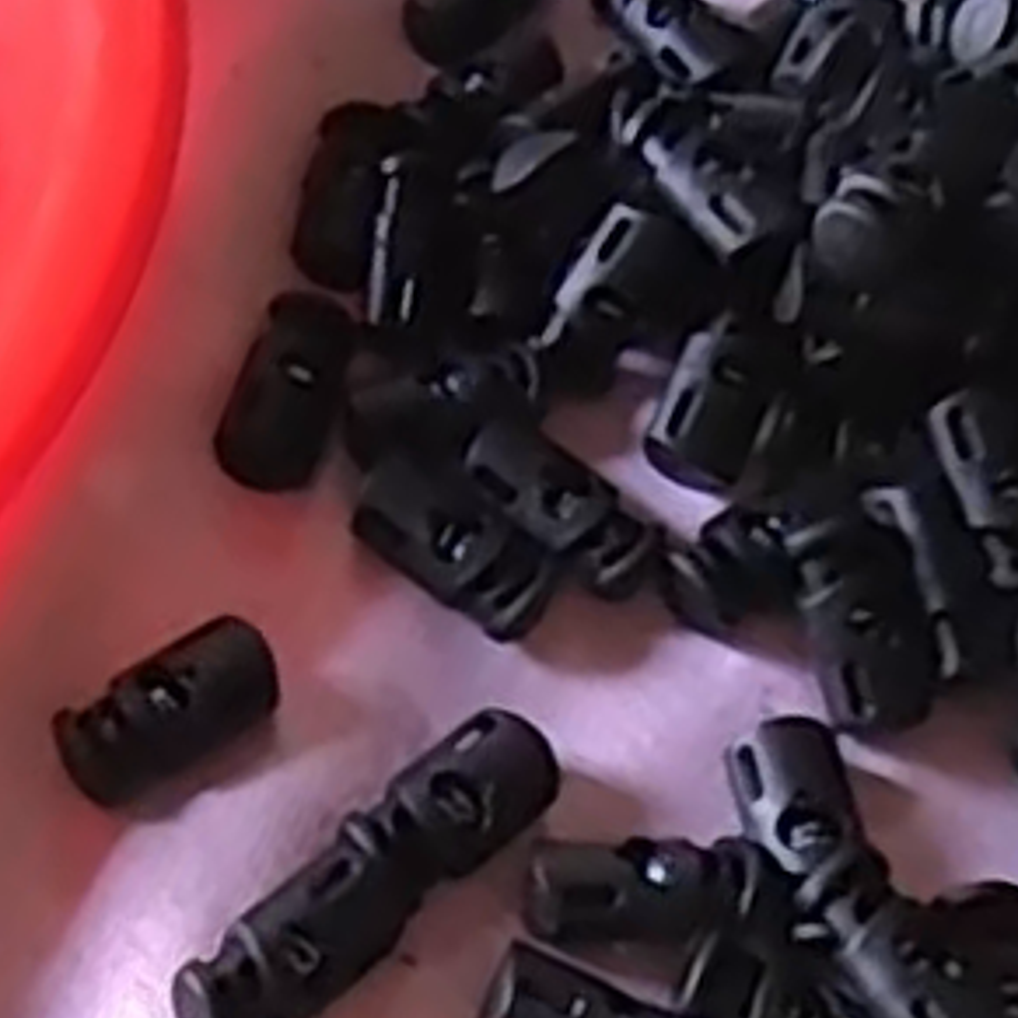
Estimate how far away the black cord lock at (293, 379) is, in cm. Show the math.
Opposite edges: (329, 297), (251, 491)
True size ~ 2.9 cm
Size in the image = sqrt((329 - 251)**2 + (491 - 297)**2) = 209 px
Focal length ~ 1960 px
Depth = focal length * true size / size in the image = 1960 * 2.9 / 209 = 27.2 cm
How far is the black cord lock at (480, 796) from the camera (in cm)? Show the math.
Opposite edges: (406, 845), (546, 738)
True size ~ 2.1 cm
Size in the image = sqrt((546 - 406)**2 + (845 - 738)**2) = 176 px
Depth = focal length * true size / size in the image = 1960 * 2.1 / 176 = 23.4 cm
